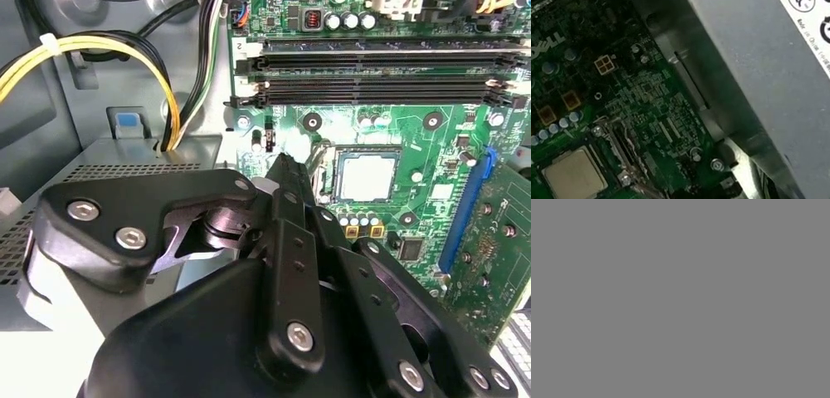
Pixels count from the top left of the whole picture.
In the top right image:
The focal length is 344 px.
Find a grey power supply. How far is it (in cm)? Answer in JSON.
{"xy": [801, 20], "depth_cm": 8.2}
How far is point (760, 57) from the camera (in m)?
0.082
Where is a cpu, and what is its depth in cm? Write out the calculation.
Location: (571, 177)
Endpoints: (552, 191), (597, 166)
Size in pixels = sqrt((597 - 552)^2 + (191 - 166)^2) = 51 px
Actual size ≈ 3.3 cm
Depth = focal length * actual size / size in pixels = 344 * 3.3 / 51 = 22.3 cm
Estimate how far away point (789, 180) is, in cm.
8.7
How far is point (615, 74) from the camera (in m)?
0.224
